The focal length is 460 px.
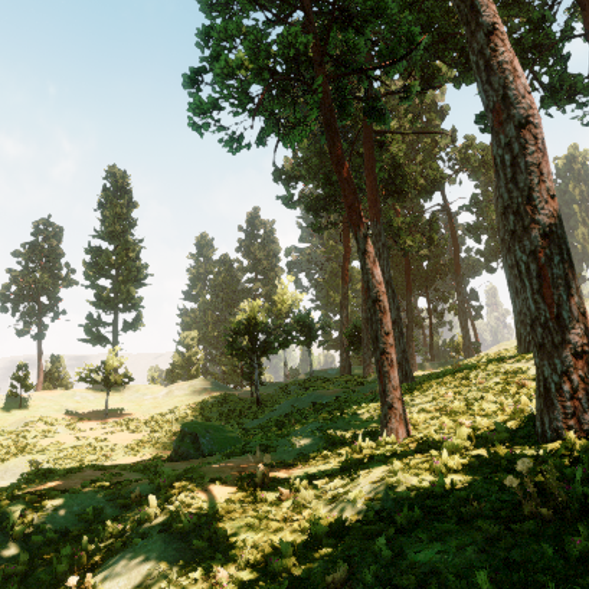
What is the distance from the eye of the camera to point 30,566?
9.99 metres

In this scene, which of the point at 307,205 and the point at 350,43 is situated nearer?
the point at 350,43

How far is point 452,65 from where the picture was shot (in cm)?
2889

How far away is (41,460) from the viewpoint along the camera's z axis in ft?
77.6

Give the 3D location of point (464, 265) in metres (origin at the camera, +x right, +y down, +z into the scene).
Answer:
(25.10, -4.37, 67.45)

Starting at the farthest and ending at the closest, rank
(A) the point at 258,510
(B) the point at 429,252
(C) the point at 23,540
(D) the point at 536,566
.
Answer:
(B) the point at 429,252 > (C) the point at 23,540 > (A) the point at 258,510 > (D) the point at 536,566

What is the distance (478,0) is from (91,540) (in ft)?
50.4

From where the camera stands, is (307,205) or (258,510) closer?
(258,510)

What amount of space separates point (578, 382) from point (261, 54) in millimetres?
11501

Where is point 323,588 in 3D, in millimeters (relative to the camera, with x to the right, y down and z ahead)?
(399, 3974, 6466)

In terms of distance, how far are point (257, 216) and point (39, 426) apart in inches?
1778

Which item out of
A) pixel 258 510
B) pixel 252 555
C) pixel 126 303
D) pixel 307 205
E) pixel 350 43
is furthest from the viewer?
pixel 126 303

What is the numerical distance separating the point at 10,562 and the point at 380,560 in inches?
334

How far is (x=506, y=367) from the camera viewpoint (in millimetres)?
16123

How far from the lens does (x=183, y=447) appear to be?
743 inches

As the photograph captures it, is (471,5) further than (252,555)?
Yes

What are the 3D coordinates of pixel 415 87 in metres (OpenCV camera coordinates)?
(4.51, -7.73, 16.70)

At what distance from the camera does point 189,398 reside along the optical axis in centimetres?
4055

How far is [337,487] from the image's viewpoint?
9.93 metres

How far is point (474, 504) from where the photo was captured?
6.98 meters

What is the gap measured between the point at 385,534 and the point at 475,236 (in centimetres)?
4965

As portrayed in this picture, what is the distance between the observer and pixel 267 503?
1029 centimetres

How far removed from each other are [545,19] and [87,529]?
26211 millimetres
